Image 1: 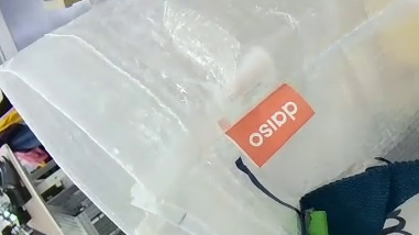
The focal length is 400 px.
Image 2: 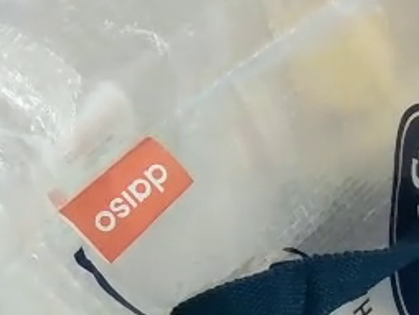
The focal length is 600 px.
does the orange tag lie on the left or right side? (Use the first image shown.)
right
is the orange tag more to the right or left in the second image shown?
left
